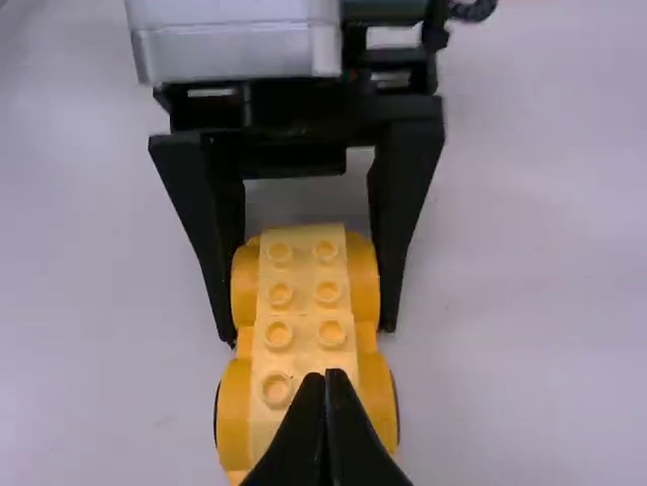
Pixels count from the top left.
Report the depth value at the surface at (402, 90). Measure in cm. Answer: 14.0
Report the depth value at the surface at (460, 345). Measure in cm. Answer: 16.6
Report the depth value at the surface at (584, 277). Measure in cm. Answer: 18.3
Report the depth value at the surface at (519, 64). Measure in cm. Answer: 28.0
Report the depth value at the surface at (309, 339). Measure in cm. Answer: 12.6
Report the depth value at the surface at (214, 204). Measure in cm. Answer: 13.7
